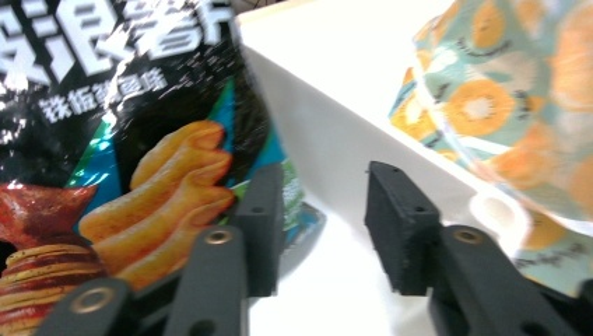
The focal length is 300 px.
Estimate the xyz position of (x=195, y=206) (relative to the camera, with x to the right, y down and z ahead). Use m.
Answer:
(-0.034, 0.013, 0.102)

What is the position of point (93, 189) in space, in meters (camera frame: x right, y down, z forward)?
(-0.059, 0.006, 0.087)

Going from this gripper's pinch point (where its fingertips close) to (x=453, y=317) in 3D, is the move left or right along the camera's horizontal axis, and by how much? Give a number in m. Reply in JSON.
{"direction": "right", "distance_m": 0.024}

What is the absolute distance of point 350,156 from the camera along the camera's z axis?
0.548 ft

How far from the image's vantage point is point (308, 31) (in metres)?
0.389

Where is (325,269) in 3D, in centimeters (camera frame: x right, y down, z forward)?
(1.7, 6.1, 18.4)

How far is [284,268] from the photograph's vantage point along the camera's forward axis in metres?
0.183

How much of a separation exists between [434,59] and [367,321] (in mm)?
218

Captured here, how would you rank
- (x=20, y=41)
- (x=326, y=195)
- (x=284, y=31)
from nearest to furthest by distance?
1. (x=20, y=41)
2. (x=326, y=195)
3. (x=284, y=31)

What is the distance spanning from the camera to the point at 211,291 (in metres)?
0.053

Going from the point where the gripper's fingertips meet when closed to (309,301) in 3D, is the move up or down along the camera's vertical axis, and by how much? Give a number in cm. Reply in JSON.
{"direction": "down", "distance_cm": 6.8}

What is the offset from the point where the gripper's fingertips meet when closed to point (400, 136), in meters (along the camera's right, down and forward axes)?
(0.039, -0.022, 0.028)

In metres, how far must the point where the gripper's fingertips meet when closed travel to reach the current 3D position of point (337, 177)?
0.072

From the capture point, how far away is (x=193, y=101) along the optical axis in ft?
0.331

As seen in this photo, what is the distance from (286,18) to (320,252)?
0.338 meters

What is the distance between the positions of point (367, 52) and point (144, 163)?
33.1 cm

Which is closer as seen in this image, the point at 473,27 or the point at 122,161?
the point at 122,161

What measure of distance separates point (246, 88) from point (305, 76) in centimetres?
6.4

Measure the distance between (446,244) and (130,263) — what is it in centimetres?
8.9

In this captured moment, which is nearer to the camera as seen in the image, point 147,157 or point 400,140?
point 147,157

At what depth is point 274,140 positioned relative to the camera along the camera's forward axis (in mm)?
125

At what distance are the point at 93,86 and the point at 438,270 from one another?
10.6cm

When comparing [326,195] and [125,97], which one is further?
[326,195]

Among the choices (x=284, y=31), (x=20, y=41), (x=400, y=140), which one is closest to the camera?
(x=20, y=41)

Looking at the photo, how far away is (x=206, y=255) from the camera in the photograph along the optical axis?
0.061 m

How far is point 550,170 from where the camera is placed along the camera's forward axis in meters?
0.177

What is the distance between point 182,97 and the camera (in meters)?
0.099
